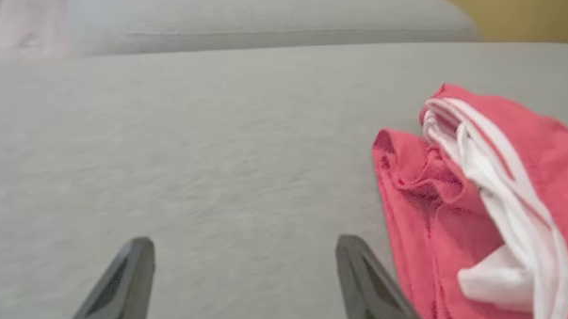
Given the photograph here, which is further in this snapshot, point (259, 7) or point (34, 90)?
point (259, 7)

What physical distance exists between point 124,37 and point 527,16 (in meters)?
0.557

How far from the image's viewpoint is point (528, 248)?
0.466 ft

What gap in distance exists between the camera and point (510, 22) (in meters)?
0.723

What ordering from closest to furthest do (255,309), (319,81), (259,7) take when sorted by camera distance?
(255,309) → (319,81) → (259,7)

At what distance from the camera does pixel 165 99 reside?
0.264m

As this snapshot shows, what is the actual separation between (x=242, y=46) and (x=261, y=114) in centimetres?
31.8

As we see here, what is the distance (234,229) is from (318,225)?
0.034 meters

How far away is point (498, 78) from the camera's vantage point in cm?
35.8

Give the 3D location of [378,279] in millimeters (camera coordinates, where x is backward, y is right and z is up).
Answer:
(-92, 19, -24)

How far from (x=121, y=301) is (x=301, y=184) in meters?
0.132

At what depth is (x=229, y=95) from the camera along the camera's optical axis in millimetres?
276

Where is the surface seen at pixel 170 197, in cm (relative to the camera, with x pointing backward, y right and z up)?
(-18.7, -4.7, -1.6)

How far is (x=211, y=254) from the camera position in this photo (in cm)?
16.3

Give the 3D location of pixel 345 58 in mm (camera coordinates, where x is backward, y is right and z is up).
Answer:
(-354, 44, 73)

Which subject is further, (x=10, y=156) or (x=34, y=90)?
(x=34, y=90)

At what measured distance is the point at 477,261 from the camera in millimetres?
167

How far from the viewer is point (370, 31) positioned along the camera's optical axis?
0.613m

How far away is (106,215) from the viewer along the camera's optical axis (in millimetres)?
173

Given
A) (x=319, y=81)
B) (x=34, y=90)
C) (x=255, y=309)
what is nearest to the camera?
(x=255, y=309)

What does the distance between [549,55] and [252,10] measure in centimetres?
31.7

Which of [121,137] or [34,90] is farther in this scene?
[34,90]

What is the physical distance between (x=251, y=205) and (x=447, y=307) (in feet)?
0.270
